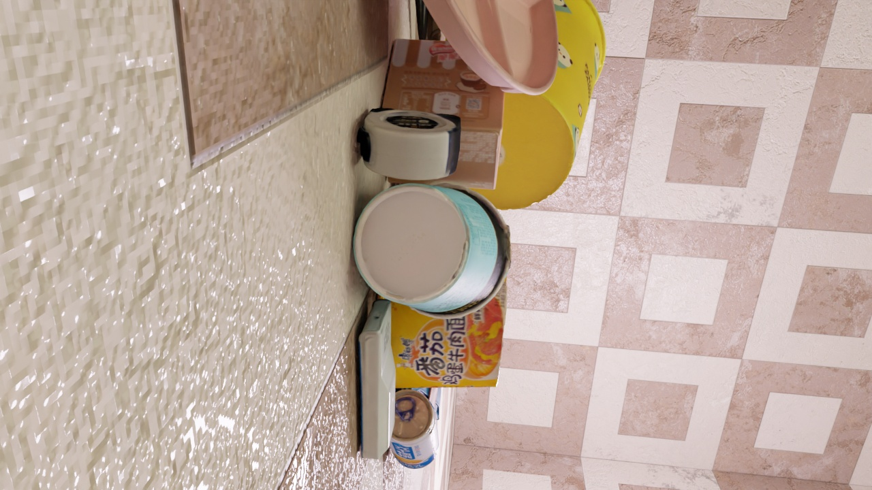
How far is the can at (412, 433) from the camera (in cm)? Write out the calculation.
Edge pixels: (415, 389), (414, 468)
Physical span: about 8.1 cm
Span in the image = sqrt((415 - 414)^2 + (468 - 389)^2) = 79 px
Focal length: about 630 px
Distance from the camera = focal length * physical span / span in the image = 630 * 8.1 / 79 = 64.6 cm
